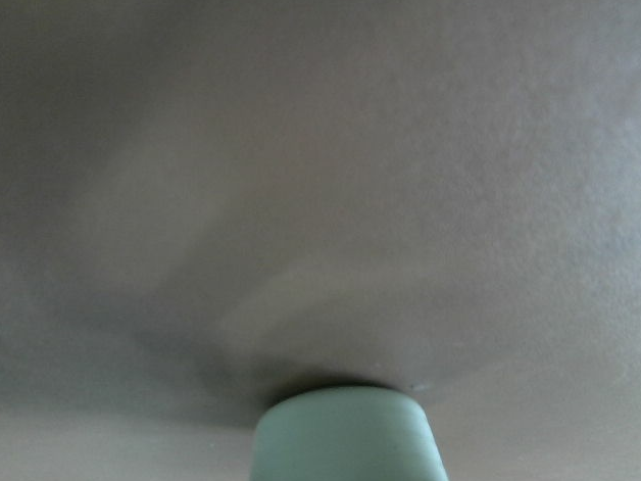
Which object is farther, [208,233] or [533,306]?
[533,306]

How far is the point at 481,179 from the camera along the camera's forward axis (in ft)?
0.256

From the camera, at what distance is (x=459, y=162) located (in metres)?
0.075

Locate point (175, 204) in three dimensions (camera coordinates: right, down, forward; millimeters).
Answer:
(-24, -6, 79)

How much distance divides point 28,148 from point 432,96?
5.8 centimetres

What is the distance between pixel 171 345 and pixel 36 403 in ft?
0.195

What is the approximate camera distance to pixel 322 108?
0.214 feet

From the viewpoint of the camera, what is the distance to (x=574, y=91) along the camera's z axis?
0.065 metres

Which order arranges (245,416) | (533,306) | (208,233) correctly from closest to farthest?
(208,233), (533,306), (245,416)

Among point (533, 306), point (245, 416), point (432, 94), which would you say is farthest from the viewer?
point (245, 416)

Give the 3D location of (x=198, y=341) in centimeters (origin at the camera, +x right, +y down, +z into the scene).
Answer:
(-3.0, 2.5, 11.8)

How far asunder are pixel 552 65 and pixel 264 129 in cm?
4.0

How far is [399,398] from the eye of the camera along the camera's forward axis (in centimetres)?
14.7

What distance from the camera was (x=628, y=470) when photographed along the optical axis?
0.951ft

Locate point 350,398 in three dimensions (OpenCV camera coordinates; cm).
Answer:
(0.9, 4.7, 14.0)

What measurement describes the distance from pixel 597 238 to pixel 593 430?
0.159 meters

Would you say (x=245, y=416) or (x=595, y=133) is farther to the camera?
(x=245, y=416)

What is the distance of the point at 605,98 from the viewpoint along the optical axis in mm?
67

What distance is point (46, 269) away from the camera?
0.091m

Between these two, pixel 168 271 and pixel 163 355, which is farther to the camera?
pixel 163 355

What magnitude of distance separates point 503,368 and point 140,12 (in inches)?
5.34

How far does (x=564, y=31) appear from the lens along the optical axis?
0.058m
